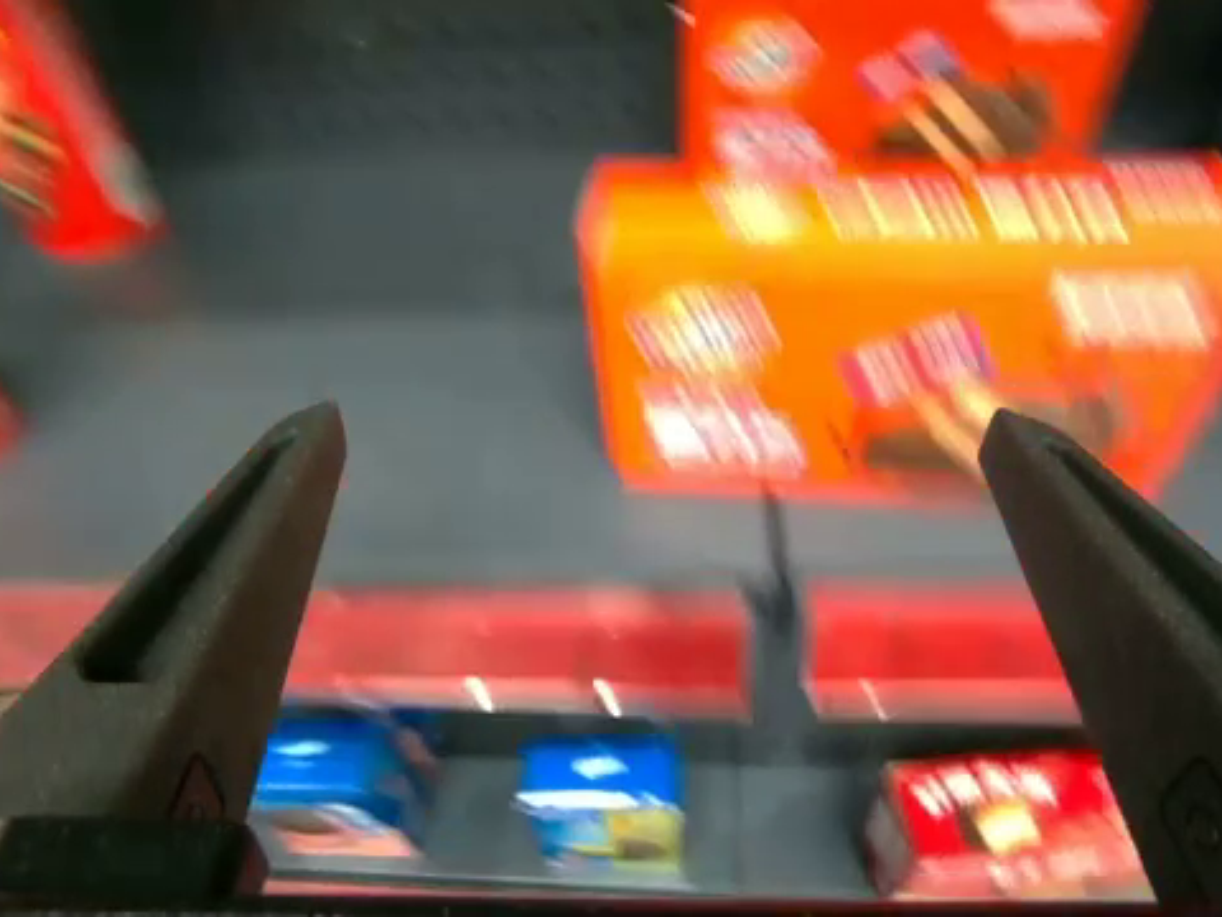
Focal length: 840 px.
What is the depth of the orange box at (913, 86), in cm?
37.9
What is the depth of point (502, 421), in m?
0.33
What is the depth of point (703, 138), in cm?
42.5
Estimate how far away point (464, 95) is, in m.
0.46
